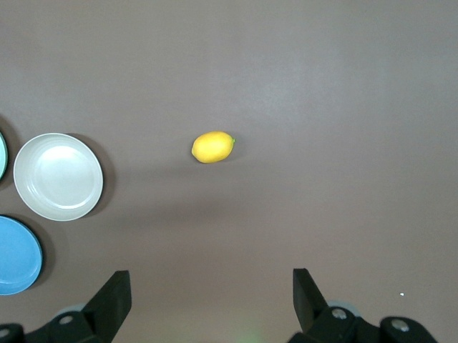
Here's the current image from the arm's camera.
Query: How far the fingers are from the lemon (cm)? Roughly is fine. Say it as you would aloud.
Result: forty-one centimetres
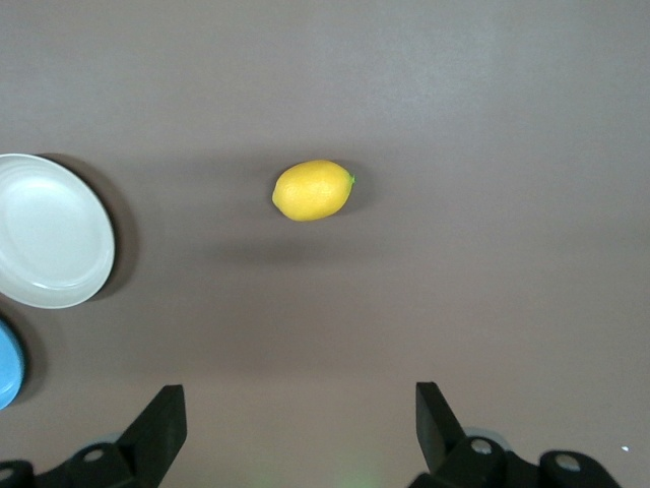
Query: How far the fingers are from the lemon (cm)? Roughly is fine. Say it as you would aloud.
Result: twenty-seven centimetres
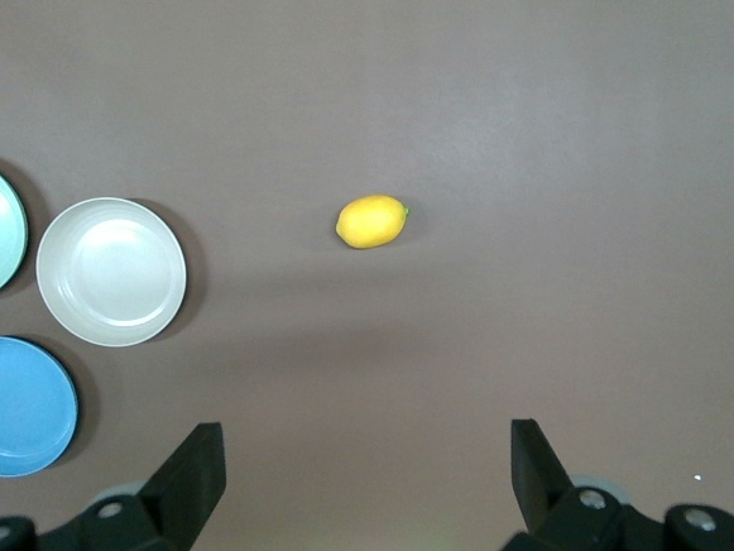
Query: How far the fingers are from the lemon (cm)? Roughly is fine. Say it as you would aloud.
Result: forty-three centimetres
